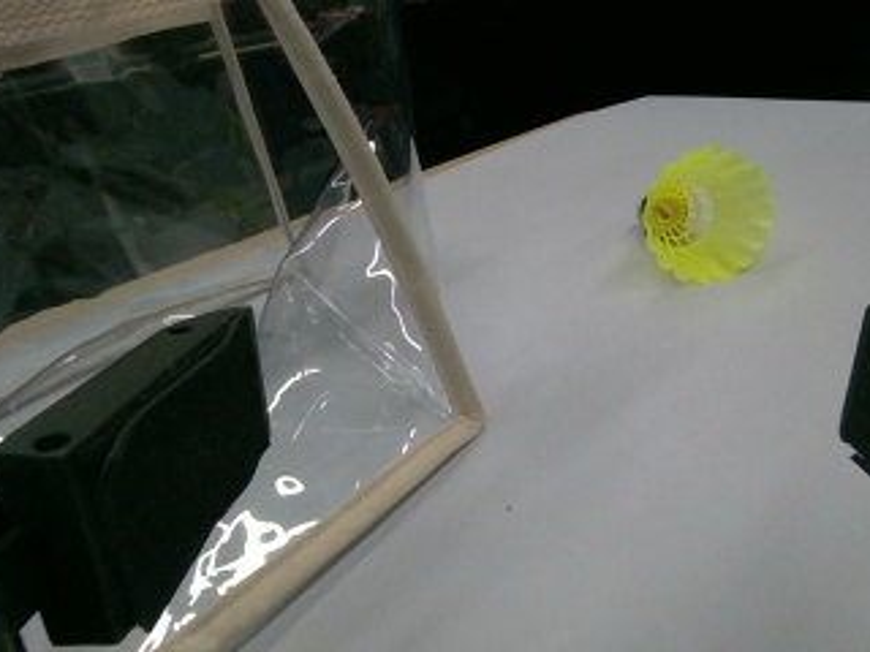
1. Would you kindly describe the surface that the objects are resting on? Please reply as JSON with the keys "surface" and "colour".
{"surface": "flat tabletop", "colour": "white or light grey"}
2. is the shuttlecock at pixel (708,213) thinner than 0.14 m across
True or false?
true
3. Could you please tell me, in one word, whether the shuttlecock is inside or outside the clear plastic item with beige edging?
Outside
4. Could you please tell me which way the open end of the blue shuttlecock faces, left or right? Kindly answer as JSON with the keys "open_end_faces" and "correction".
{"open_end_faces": "right", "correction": "The shuttlecock is bright yellow, not blue."}
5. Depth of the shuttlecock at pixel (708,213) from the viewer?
0.30 m
